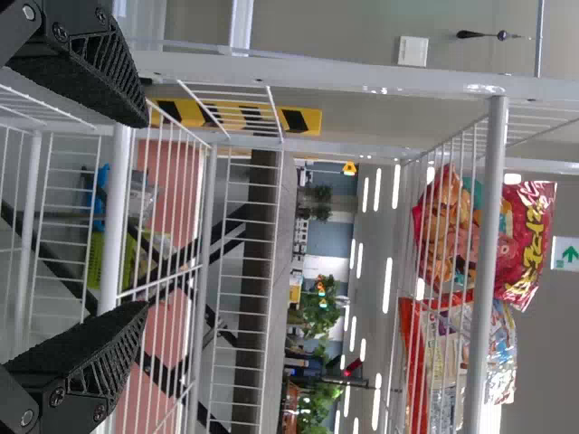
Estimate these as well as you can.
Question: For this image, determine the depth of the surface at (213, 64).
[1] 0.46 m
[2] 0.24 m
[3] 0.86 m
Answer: 2

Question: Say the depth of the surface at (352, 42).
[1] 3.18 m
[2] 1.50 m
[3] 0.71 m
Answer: 2

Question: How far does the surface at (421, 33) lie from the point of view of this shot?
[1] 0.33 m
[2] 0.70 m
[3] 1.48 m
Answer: 3

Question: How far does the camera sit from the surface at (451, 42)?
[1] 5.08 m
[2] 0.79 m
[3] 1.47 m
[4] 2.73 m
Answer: 3

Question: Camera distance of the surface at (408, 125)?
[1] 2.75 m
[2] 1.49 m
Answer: 2

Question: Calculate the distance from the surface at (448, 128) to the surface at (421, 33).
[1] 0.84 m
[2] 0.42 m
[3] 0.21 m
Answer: 2

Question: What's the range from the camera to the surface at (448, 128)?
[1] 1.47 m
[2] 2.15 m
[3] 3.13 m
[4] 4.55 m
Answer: 1

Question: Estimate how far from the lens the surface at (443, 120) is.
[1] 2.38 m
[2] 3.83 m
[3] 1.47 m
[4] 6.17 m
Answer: 3

